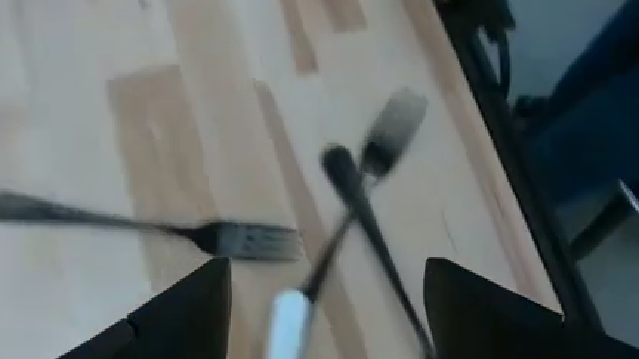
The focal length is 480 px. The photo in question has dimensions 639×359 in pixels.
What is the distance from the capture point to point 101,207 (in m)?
0.265

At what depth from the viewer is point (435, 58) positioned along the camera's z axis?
33.6cm

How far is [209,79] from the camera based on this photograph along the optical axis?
30.1 cm

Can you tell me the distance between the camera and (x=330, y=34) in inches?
12.84

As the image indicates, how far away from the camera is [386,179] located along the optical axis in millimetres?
303

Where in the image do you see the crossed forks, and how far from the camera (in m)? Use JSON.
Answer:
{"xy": [363, 207], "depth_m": 0.294}

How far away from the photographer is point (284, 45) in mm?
318

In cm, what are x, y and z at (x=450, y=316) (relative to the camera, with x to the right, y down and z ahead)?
(2.5, 2.7, 9.4)

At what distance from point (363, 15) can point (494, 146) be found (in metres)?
0.125

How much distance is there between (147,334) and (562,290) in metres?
0.298

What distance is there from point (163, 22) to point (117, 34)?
0.030 meters

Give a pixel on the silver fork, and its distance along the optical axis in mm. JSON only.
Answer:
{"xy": [139, 222], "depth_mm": 267}

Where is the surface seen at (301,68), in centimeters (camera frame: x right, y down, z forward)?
(-1.3, -7.2, 31.5)

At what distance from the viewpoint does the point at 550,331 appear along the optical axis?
7.1cm

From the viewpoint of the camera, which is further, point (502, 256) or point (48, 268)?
point (502, 256)

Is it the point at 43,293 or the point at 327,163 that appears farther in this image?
the point at 327,163

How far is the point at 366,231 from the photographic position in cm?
29.0

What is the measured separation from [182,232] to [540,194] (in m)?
0.228

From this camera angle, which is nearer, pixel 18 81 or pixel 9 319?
pixel 9 319
